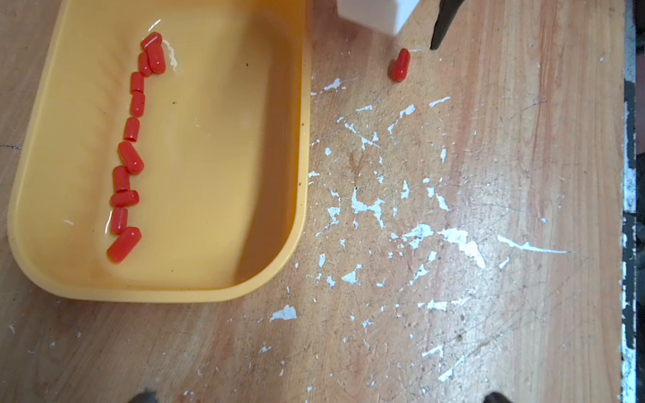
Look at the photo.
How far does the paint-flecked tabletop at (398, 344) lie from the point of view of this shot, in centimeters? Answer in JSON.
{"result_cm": 21.5}
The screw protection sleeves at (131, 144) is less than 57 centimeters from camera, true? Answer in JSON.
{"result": true}
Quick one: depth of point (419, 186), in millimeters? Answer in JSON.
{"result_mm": 250}
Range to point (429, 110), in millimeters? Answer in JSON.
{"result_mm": 270}
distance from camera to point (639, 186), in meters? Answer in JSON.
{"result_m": 0.255}
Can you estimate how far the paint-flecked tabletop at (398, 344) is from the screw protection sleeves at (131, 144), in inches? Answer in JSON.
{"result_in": 9.6}
